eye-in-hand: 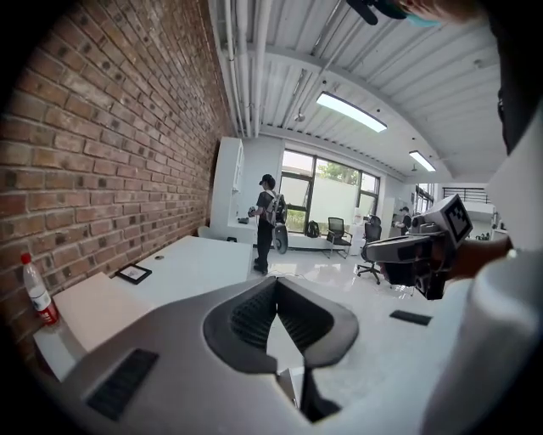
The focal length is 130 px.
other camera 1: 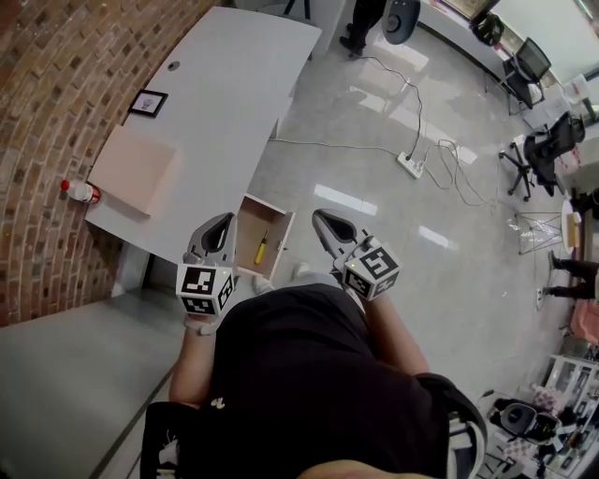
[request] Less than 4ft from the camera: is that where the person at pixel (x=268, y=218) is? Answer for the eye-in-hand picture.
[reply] Nope.
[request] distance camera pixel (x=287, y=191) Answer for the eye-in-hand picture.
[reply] Approximately 11.0ft.
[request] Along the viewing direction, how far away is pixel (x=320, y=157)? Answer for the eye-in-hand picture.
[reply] Estimated at 11.0ft.
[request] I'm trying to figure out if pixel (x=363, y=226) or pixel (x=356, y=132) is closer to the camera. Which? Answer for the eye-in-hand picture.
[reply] pixel (x=356, y=132)
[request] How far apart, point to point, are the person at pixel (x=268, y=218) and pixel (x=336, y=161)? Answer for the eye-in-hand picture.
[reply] Close to 9.8ft.
